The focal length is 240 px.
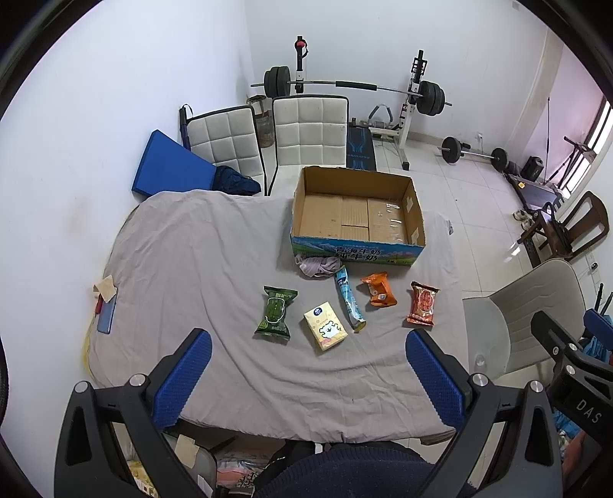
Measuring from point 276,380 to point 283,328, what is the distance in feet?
0.39

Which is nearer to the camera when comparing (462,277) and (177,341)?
(177,341)

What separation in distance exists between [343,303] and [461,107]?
2459mm

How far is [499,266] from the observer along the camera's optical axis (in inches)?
54.06

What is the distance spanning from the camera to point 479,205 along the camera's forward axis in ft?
5.51

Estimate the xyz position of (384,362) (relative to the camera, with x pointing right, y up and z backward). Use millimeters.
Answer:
(173, -231, -480)

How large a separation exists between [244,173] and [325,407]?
3.857 ft

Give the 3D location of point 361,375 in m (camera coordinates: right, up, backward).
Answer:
(0.116, -0.254, -0.468)

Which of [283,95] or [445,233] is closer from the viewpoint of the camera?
[445,233]

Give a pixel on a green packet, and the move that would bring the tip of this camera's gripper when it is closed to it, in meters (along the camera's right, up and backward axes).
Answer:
(276, 314), offset (-0.070, -0.084, -0.375)

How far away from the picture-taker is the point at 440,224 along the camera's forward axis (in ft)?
2.21

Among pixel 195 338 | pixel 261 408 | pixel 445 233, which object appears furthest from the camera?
pixel 445 233

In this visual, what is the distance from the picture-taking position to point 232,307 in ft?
1.81

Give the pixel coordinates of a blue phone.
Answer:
(106, 314)

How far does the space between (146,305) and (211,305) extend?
0.21 meters

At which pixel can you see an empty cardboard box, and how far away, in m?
[358, 213], 0.686 m

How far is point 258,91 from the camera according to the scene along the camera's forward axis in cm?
174.2

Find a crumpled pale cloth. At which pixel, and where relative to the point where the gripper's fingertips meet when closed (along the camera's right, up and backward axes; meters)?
[320, 265], offset (0.029, 0.022, -0.444)

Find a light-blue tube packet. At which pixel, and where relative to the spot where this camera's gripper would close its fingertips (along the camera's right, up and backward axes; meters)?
[349, 299], offset (0.096, -0.057, -0.413)

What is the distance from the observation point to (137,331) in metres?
0.50

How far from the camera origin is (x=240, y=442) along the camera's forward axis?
908mm

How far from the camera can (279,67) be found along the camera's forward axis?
4.469 ft

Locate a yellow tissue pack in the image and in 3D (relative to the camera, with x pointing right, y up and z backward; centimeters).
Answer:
[326, 330], at (3.9, -15.0, -48.6)
